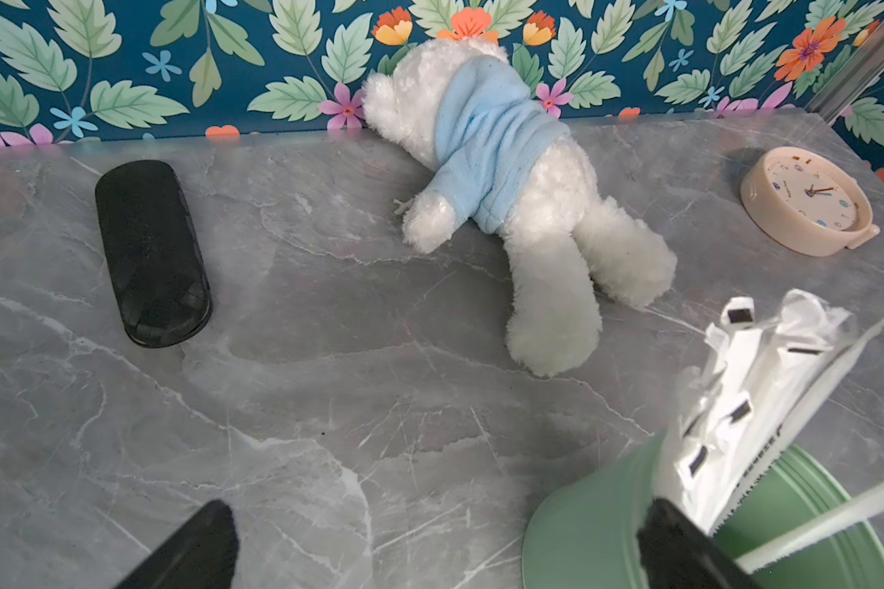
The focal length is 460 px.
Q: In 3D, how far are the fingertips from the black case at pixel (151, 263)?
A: 0.328 meters
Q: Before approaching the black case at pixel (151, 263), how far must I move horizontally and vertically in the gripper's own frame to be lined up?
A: 0.217 meters left, 0.064 meters down
